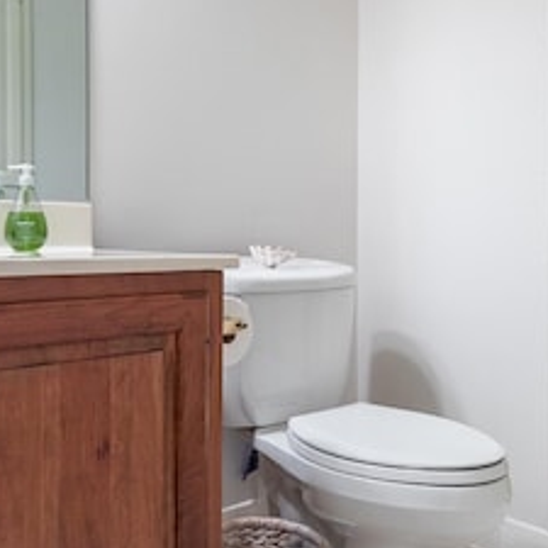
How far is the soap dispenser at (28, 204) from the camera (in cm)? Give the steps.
Edge pixels: (26, 163), (26, 255)
Physical size ≈ 16.9 cm
Size in the image = 255 - 163 = 92 px
Focal length ≈ 730 px
Distance = focal length × physical size / size in the image = 730 × 16.9 / 92 = 134.1 cm
